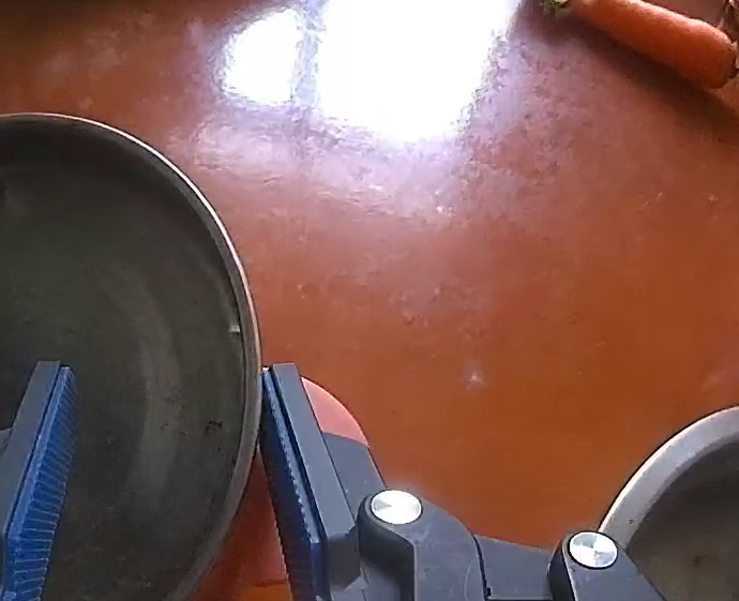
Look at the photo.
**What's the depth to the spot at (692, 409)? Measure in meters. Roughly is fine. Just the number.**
0.21

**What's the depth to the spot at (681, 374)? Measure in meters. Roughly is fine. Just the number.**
0.22

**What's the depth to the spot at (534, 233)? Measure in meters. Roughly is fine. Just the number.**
0.24

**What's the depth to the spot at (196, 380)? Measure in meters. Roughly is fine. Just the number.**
0.13

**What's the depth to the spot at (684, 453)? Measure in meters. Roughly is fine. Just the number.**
0.15

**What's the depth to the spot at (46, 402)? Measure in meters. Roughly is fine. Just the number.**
0.10

